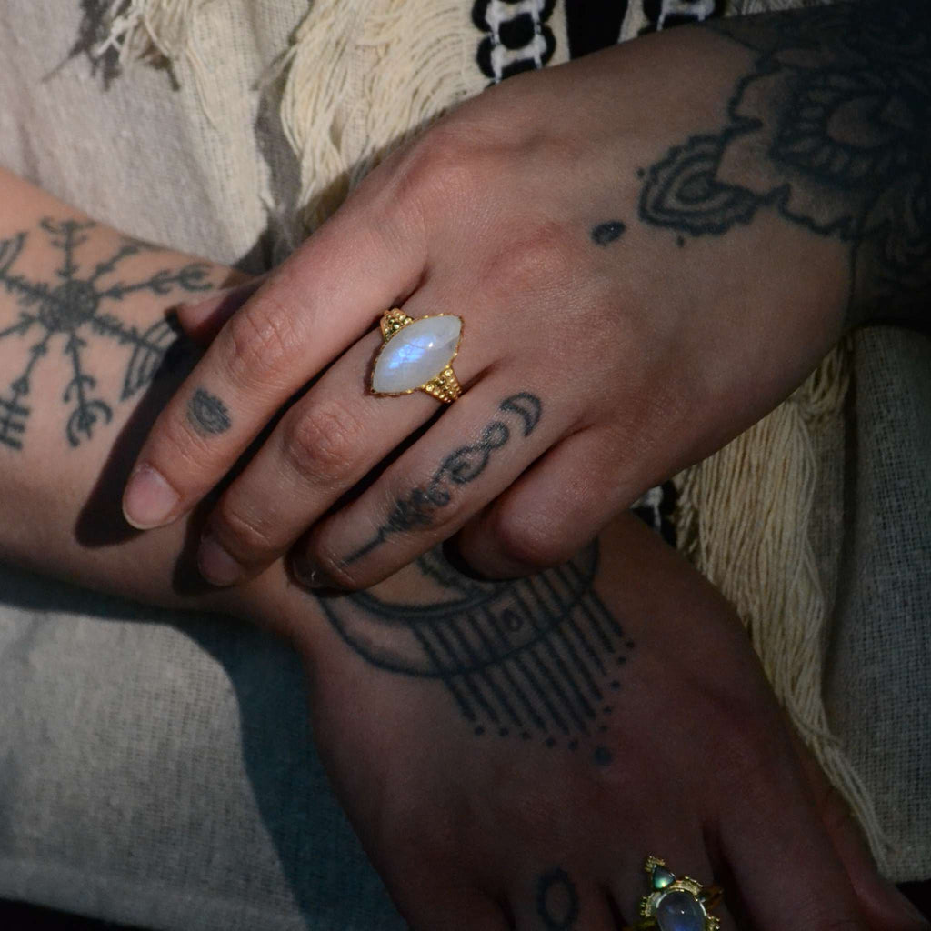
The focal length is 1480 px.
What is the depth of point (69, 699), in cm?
35.7
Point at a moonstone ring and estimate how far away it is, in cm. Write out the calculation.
Location: (418, 355)
Opposite edges: (379, 394), (457, 316)
Size in pixels = sqrt((457 - 379)**2 + (394 - 316)**2) = 110 px
Real size ~ 2.2 cm
Distance = focal length * real size / size in pixels = 1480 * 2.2 / 110 = 29.6 cm
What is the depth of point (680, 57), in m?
0.33
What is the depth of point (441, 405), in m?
0.30
